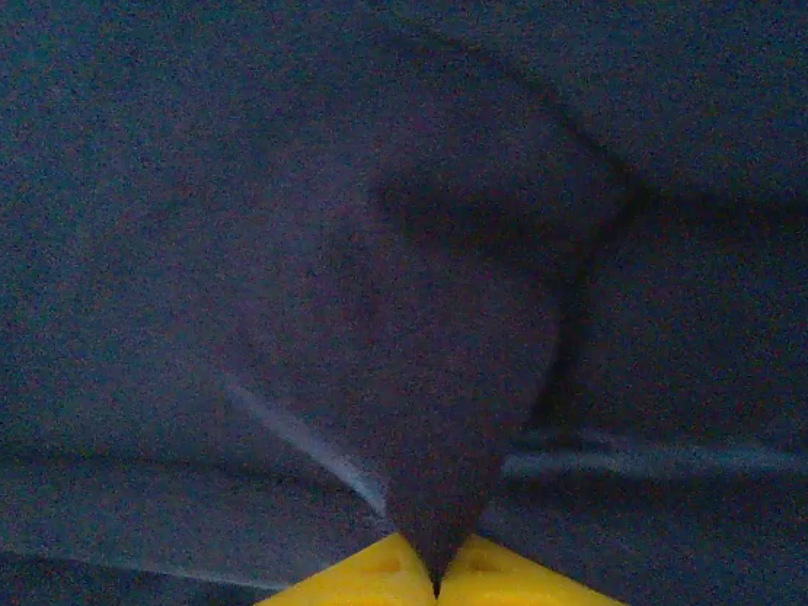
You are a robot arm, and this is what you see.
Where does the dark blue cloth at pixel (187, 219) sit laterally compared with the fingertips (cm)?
5.3 cm left.
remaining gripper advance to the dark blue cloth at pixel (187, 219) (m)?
About 0.053 m.
